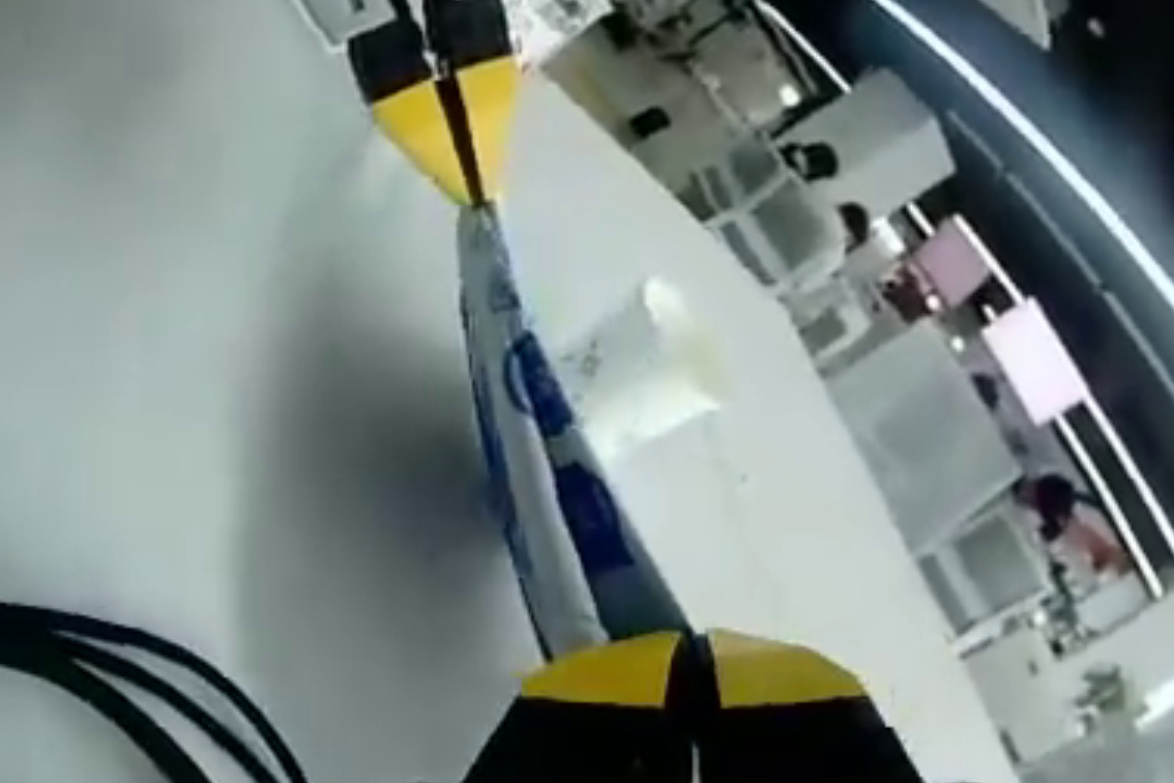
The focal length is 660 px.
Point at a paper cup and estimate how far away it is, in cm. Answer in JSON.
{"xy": [638, 374], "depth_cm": 28.9}
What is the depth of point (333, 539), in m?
0.178
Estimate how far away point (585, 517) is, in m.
0.145
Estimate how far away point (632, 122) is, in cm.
469.4
